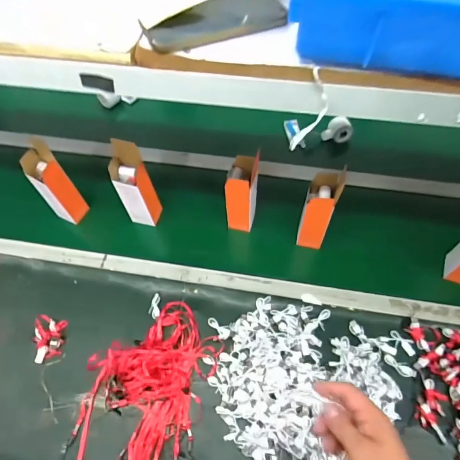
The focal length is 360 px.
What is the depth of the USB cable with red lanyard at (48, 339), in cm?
77.2
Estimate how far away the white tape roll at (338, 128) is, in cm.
102.1
